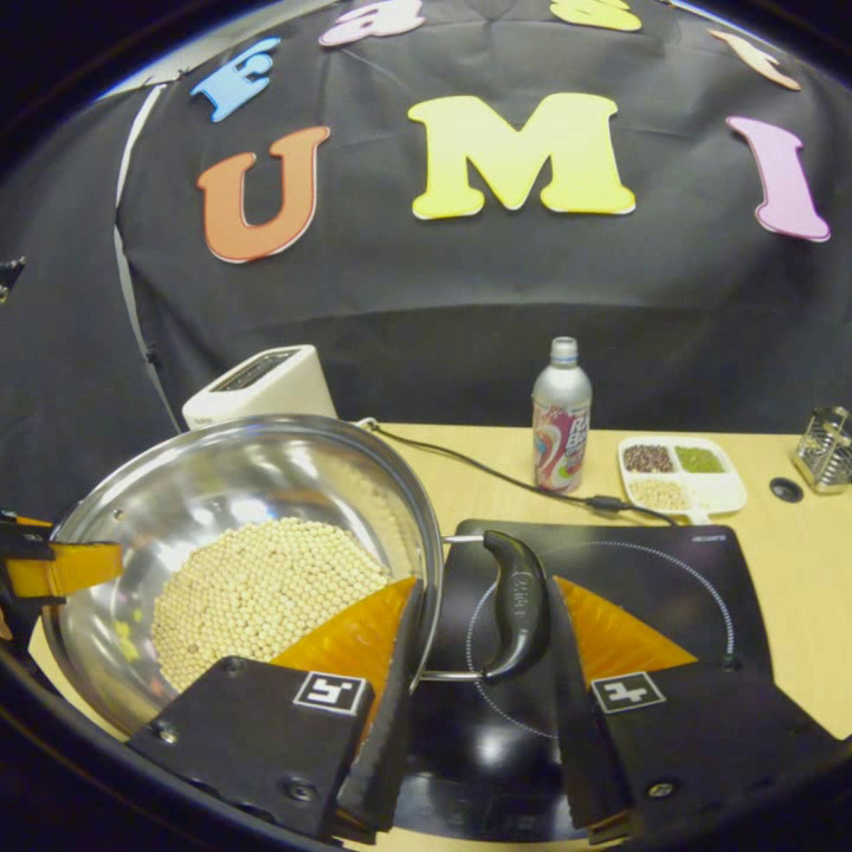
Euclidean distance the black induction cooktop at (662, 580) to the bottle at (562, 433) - 8 inches
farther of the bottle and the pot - The bottle
